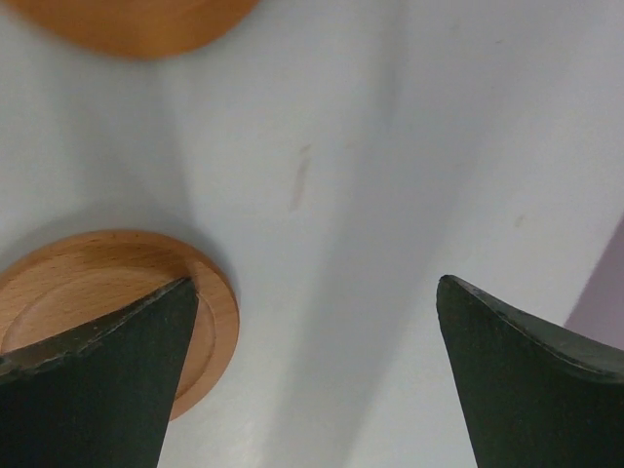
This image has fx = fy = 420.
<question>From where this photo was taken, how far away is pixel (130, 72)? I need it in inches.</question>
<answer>4.7</answer>
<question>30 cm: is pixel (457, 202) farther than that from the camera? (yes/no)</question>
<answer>No.</answer>
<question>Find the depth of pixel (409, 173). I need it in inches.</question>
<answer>7.1</answer>
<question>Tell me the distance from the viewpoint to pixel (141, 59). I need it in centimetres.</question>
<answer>11.9</answer>
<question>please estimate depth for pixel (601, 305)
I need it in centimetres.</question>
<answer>35.4</answer>
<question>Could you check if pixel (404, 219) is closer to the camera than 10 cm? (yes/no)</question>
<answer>No.</answer>
